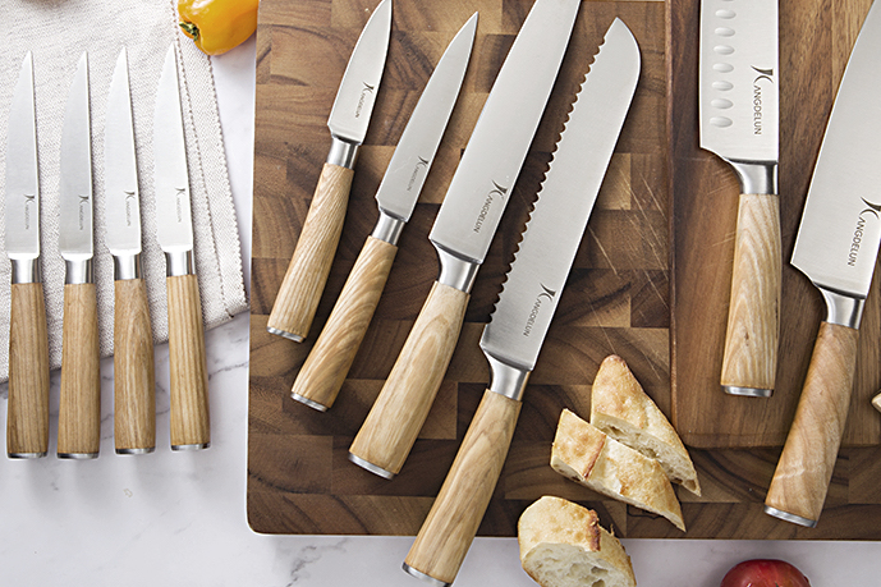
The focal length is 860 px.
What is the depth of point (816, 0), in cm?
51.1
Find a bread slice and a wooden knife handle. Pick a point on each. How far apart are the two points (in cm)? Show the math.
Bread slice: at (638, 421), depth ~ 48.5 cm
Wooden knife handle: at (816, 427), depth ~ 46.8 cm
Offset in the image plane ~ 9.2 cm
Depth offset = 48.5 - 46.8 = 1.7 cm
Total distance = sqrt(offset in the image plane**2 + depth offset**2) = sqrt(9.2**2 + 1.7**2) = 9.4 cm
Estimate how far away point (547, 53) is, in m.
0.51
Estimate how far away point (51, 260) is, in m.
0.56
